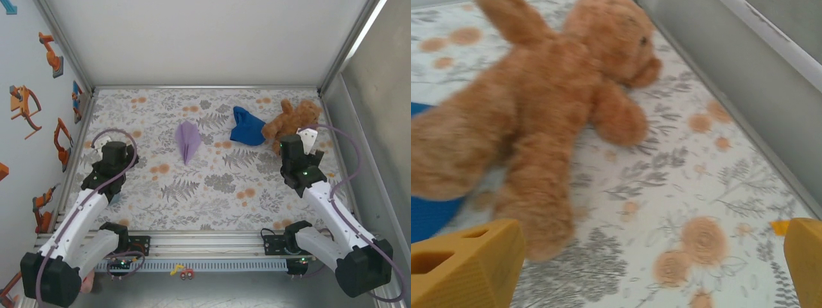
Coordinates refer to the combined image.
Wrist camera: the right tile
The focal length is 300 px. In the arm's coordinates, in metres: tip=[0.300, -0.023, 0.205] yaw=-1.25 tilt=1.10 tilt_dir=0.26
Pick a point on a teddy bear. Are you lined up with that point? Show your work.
Teddy bear: at (539, 112)
Going straight down, the gripper lands at: (628, 304)
Error right in the picture ≈ -0.092 m
Error up in the picture ≈ 0.146 m
Picture right, in the arm's axes = (cos(yaw), sin(yaw)) = (cos(-1.25), sin(-1.25)) = (0.315, -0.949)
Picture up, in the arm's axes = (-sin(yaw), cos(yaw)) = (0.949, 0.315)
Move = error right × picture right + error up × picture up = -0.092 × (0.315, -0.949) + 0.146 × (0.949, 0.315) = (0.110, 0.133) m
Goal = tip + move = (0.300, -0.023) + (0.110, 0.133) = (0.410, 0.110) m
Length of the move = √(0.110² + 0.133²) = 0.173 m
Lined up (within 0.02 m)? 0.173 ≥ 0.02, so no
